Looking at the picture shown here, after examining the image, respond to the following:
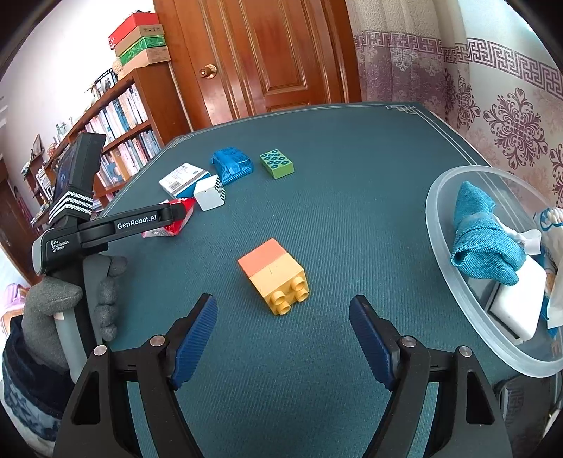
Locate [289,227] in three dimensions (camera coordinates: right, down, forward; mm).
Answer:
(7, -11, 210)

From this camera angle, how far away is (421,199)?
0.640 ft

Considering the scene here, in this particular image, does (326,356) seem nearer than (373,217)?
Yes

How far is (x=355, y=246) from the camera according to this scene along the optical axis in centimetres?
17.6

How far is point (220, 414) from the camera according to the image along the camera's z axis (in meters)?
0.10

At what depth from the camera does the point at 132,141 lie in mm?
850

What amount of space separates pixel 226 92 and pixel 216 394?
40.97 inches

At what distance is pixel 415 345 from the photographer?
6.5 centimetres

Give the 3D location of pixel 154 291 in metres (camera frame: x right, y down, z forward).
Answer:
(-0.131, 0.055, 0.190)

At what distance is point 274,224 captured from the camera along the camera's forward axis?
21.7cm

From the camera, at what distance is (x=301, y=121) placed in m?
0.42

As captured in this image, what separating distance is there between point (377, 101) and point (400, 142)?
0.28m

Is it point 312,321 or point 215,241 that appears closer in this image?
point 312,321

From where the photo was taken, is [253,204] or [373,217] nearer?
[373,217]

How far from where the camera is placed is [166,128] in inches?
30.45

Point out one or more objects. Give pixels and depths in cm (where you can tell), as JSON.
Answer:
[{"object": "orange-and-yellow toy brick", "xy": [273, 275], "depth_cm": 13.8}, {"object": "clear plastic bowl", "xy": [459, 289]}, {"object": "teal cloth", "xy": [482, 243]}]

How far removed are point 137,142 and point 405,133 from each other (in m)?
1.16

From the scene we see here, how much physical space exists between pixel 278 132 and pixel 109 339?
428 mm
